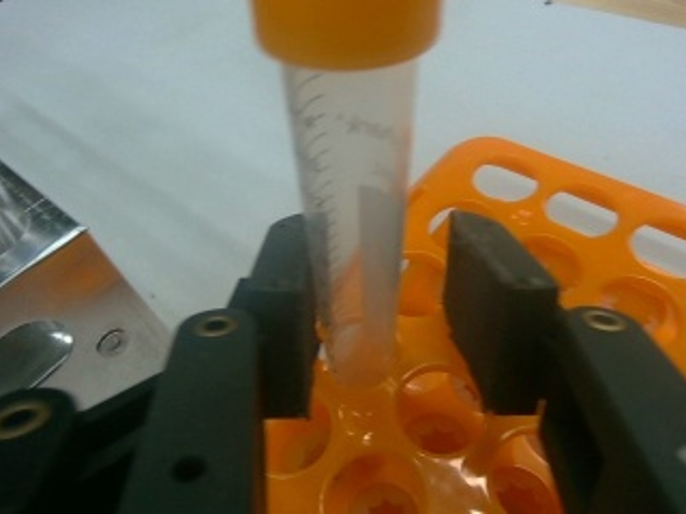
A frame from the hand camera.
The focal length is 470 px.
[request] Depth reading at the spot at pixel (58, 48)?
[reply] 327 mm
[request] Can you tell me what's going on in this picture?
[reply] A clear tube with an orange cap is between two black gripper jaws, above an orange rack with round holes on a whitish surface.
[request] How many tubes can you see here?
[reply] There is one tube.
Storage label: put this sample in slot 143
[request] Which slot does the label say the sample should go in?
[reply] Slot 143
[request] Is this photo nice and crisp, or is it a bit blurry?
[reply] A bit blurry
